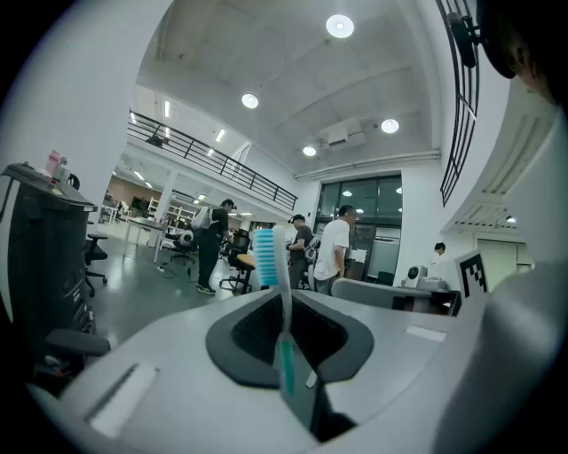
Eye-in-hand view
the surface at (324, 187) camera range (m) = 6.61
the surface at (295, 178) distance from lens (m) = 7.13
range to the surface at (160, 265) (m) = 2.32
Distance (the surface at (239, 111), the surface at (160, 265)) (m) = 5.98
